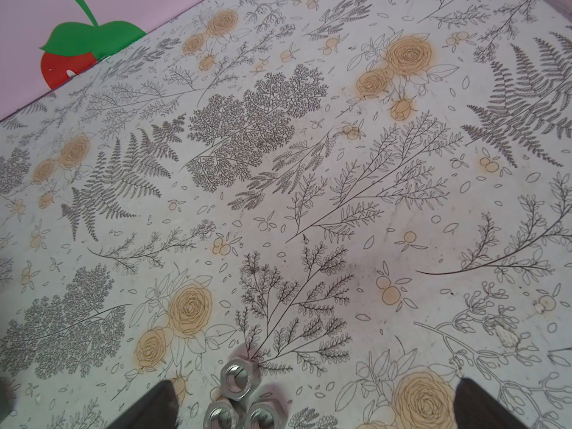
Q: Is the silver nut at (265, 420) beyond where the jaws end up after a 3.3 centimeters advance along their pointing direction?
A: yes
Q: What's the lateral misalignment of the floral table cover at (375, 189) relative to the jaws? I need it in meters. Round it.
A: My estimate is 0.05 meters to the right.
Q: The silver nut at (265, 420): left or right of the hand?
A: Confirmed: left.
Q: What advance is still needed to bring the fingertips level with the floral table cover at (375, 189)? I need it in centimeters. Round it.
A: I'd say 16 centimeters.
